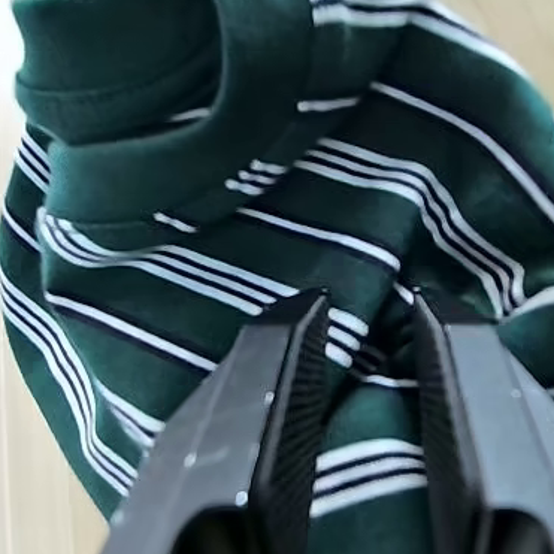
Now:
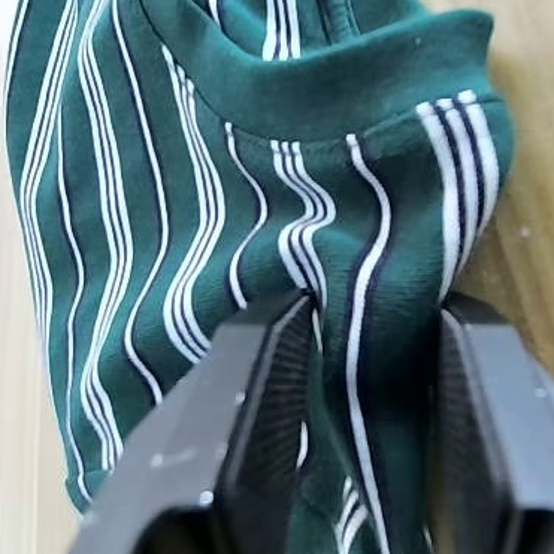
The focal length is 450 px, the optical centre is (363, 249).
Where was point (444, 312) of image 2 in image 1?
on the gripper
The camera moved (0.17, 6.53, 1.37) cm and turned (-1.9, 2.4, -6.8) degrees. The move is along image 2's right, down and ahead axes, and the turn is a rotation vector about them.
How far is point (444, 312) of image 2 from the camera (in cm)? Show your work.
Match in image 1: it moves with the camera, so can't triangulate
Depth by eye ≈ 8.0 cm
